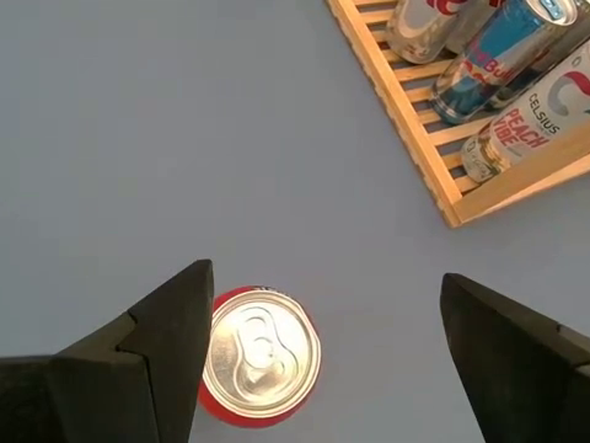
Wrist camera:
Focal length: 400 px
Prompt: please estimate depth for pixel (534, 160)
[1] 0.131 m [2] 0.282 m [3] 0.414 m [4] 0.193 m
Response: 2

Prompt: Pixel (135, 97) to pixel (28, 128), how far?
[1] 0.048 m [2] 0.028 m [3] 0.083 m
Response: 3

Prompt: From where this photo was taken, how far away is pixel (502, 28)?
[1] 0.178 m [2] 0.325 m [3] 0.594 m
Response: 2

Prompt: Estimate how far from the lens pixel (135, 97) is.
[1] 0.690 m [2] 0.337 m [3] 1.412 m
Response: 2

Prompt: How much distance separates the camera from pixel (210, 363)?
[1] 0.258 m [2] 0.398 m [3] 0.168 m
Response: 3

